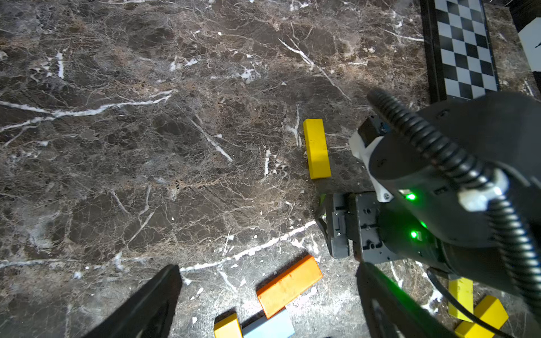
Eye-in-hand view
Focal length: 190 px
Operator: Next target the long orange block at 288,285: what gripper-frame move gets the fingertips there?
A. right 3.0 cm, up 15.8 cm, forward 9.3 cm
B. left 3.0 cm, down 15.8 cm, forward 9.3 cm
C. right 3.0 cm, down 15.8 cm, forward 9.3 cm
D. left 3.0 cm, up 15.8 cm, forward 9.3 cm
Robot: C.
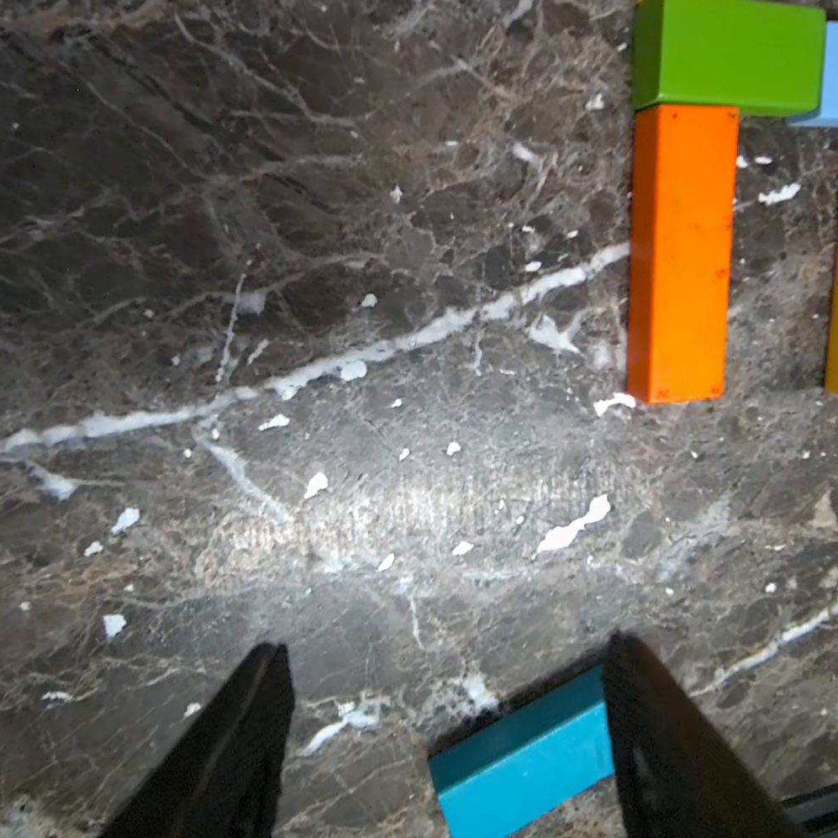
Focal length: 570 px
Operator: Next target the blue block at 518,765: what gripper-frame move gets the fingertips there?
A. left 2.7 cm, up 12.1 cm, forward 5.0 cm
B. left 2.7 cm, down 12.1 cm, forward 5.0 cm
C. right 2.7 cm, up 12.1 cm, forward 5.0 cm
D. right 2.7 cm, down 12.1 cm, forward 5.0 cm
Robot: D.
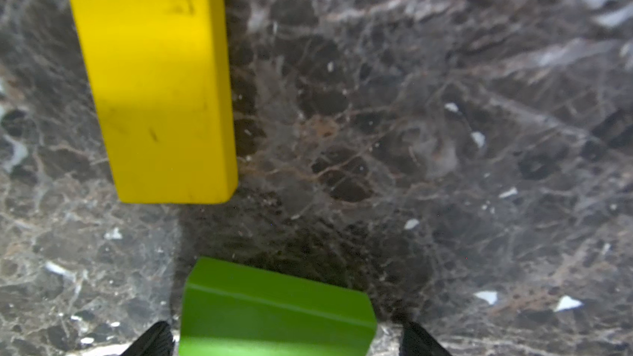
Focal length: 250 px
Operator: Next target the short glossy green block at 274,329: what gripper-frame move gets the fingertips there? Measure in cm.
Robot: Left 0.3 cm, up 1.7 cm, back 1.2 cm
